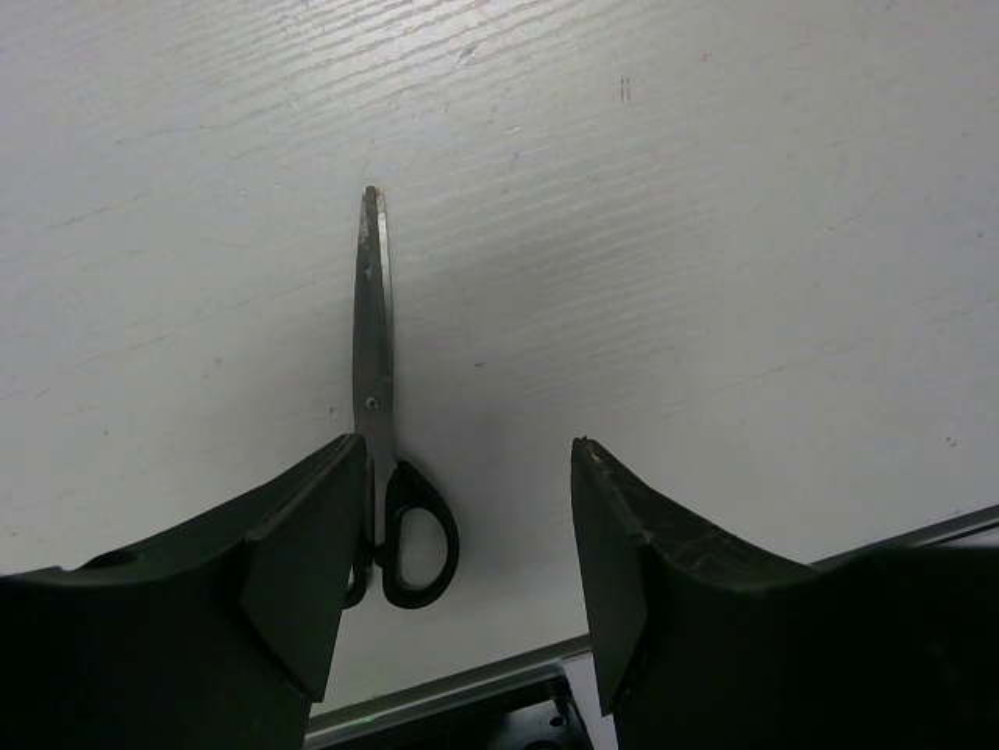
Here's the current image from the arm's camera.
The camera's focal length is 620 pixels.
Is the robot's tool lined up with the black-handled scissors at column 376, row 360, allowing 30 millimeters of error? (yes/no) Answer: no
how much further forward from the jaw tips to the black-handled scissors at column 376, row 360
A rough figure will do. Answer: About 57 millimeters.
